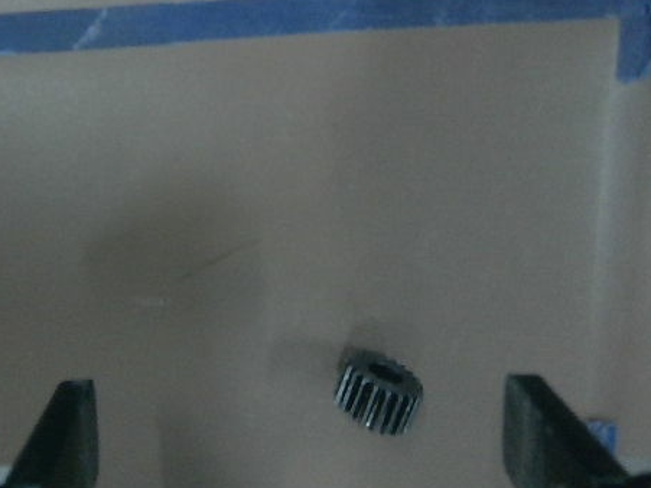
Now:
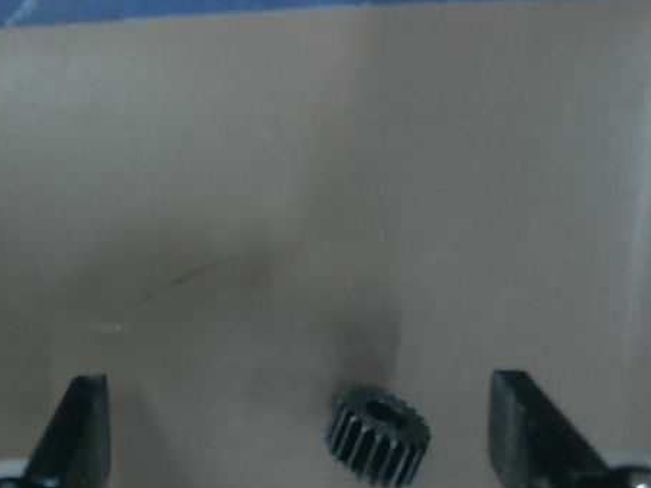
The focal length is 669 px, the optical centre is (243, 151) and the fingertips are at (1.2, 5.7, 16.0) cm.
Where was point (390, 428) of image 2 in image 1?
[387, 383]
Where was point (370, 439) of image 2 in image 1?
[369, 390]
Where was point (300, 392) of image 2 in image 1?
[314, 355]
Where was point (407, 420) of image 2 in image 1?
[402, 377]
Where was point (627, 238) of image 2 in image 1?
[590, 224]
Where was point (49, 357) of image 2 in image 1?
[98, 328]
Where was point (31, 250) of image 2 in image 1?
[85, 235]
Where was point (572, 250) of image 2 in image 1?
[544, 234]
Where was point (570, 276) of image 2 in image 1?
[543, 256]
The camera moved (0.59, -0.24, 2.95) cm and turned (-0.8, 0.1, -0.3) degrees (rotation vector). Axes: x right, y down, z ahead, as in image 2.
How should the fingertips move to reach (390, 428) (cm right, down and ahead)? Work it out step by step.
Match in image 1: (387, 383)
Lens distortion: small
Corrected for the turn = (387, 383) rotated by (0.8, -0.1, 0.3) degrees = (384, 373)
Disparity in y = 373 - 428 = -55 px
Pixels from centre = 373 - 151 = 222 px
Depth = (focal length * move down - pixels from centre * move ahead) / disparity = (669 * (-0.24) - 222 * 2.95) / (-55) = (-160.56 - 654.9) / (-55) = -815.46 / (-55) = 14.8 cm
Right of the camera = (x - centre x) * depth / focal length = (390 - 243) * 14.8 / 669 = 3.3 cm
Down from the camera = (y - centre y) * depth / focal length = (428 - 151) * 14.8 / 669 = 6.1 cm
Offset = (right, down, depth) - fingertips = (3.3, 6.1, 14.8) - (1.2, 5.7, 16.0) = (2.1, 0.4, -1.2) cm
Between the fingers? maybe
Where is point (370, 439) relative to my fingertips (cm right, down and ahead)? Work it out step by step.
Match in image 1: (369, 390)
Lens distortion: small
Corrected for the turn = (369, 390) rotated by (0.8, -0.1, 0.3) degrees = (366, 380)
Disparity in y = 380 - 439 = -59 px
Pixels from centre = 380 - 151 = 229 px
Depth = (focal length * move down - pixels from centre * move ahead) / disparity = (669 * (-0.24) - 229 * 2.95) / (-59) = (-160.56 - 675.55) / (-59) = -836.11 / (-59) = 14.2 cm
Right of the camera = (x - centre x) * depth / focal length = (370 - 243) * 14.2 / 669 = 2.7 cm
Down from the camera = (y - centre y) * depth / focal length = (439 - 151) * 14.2 / 669 = 6.1 cm
Offset = (right, down, depth) - fingertips = (2.7, 6.1, 14.2) - (1.2, 5.7, 16.0) = (1.5, 0.4, -1.8) cm
Between the fingers? yes
